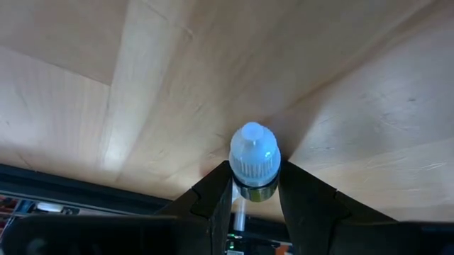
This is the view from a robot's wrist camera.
What depth would a depth sensor at the camera report for the white-capped food coloring bottle?
A: 147 mm
B: 81 mm
C: 45 mm
Answer: B
8 mm of clearance, enough for the white-capped food coloring bottle?
A: No
B: Yes
Answer: A
